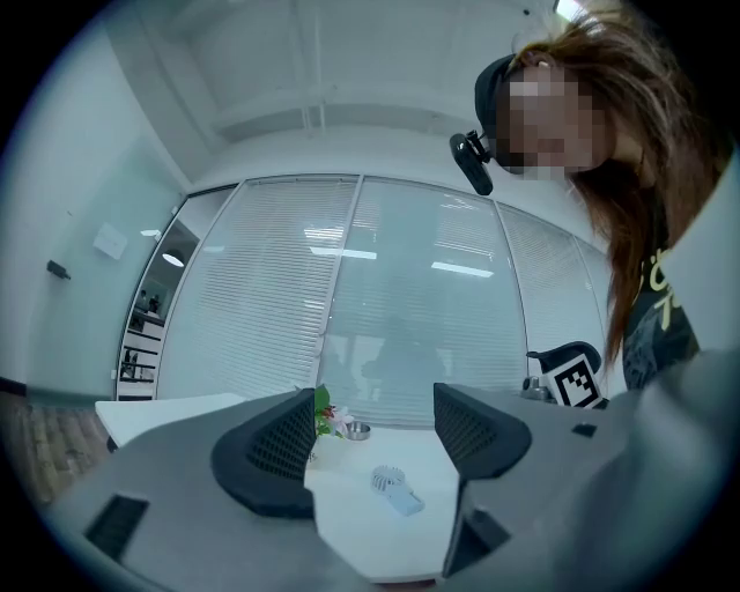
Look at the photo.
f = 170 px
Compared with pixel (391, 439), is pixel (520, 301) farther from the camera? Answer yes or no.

Yes

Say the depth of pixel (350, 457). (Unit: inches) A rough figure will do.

Approx. 15 inches

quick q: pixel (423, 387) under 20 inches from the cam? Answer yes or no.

No

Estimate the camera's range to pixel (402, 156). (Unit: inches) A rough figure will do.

Approx. 51 inches

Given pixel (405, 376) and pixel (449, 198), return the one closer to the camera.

Pixel (405, 376)

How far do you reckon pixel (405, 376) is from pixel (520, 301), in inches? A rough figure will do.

Approx. 32 inches

